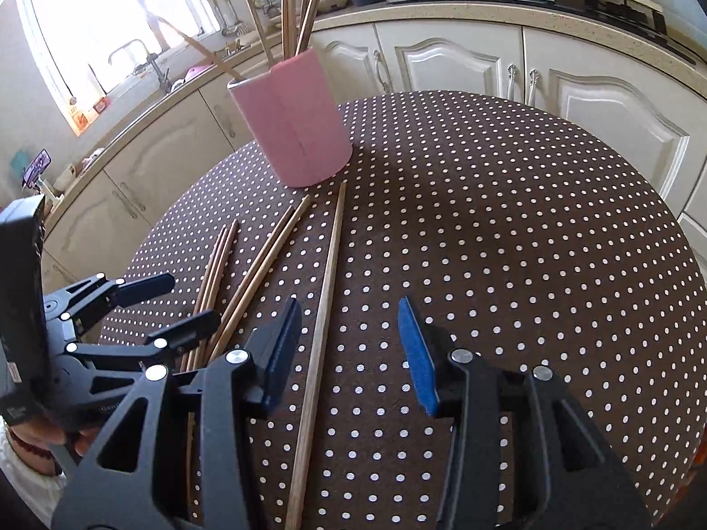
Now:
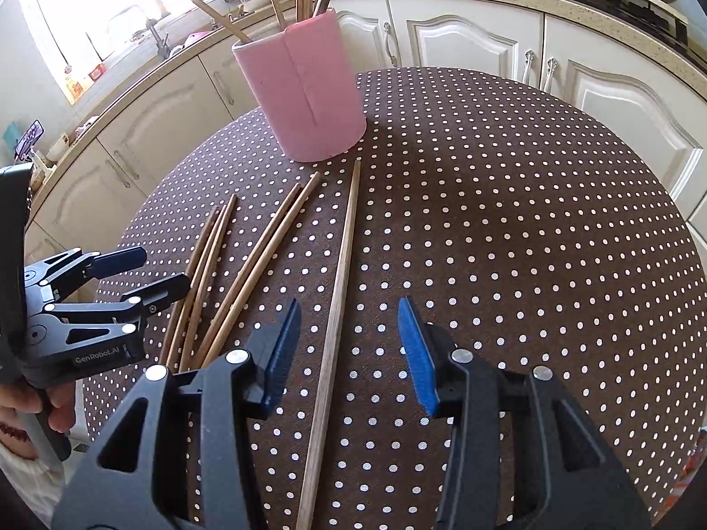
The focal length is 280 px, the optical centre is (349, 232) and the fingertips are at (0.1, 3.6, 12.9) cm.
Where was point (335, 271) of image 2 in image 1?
[322, 279]
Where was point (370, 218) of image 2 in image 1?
[353, 232]
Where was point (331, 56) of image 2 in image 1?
[314, 91]
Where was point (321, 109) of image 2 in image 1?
[308, 140]
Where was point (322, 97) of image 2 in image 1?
[308, 129]
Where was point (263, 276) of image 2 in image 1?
[261, 287]
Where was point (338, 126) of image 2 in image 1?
[324, 154]
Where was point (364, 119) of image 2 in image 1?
[350, 145]
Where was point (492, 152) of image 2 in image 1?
[467, 165]
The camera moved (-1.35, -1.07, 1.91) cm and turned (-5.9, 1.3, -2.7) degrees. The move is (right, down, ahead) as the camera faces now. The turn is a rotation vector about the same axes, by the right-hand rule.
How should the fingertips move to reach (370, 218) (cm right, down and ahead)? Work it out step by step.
Same point in image 1: (353, 232)
Lens distortion: small
Corrected for the turn = (353, 232) rotated by (5.9, -1.3, 2.7) degrees = (347, 203)
Parallax in x = 347 - 370 = -23 px
Pixels from centre = 347 - 349 = -2 px
Depth = (focal length × move right - pixels from centre × move ahead) / parallax = (280 × (-1.35) - (-2) × 1.91) / (-23) = (-378 - (-3.82)) / (-23) = -374.18 / (-23) = 16.3 cm
Right of the camera = (x - centre x) × depth / focal length = (370 - 349) × 16.3 / 280 = 1.2 cm
Down from the camera = (y - centre y) × depth / focal length = (218 - 232) × 16.3 / 280 = -0.8 cm
Offset = (right, down, depth) - fingertips = (1.2, -0.8, 16.3) - (0.1, 3.6, 12.9) = (1.1, -4.4, 3.4) cm
Would closing now pinch that exact spot? no
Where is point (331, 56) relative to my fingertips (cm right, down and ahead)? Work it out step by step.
Same point in image 1: (314, 91)
Lens distortion: too large to triangulate
Depth by eye ≈ 15.7 cm
Right of the camera ≈ -1.2 cm
Down from the camera ≈ -11.5 cm
Offset = (right, down, depth) - fingertips = (-1.2, -11.5, 15.7) - (0.1, 3.6, 12.9) = (-1.3, -15.1, 2.8) cm
Would closing now pinch that exact spot? no
